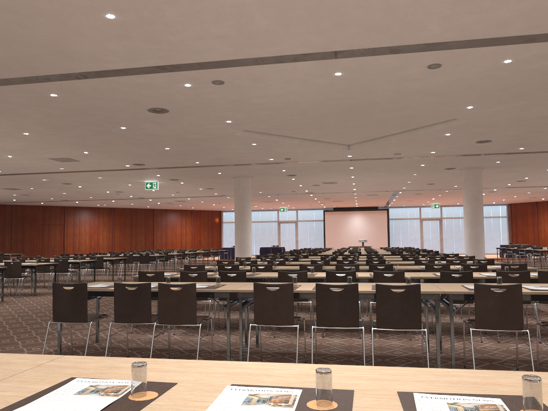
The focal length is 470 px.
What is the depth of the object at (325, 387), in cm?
157.4
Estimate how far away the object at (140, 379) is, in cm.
168.7
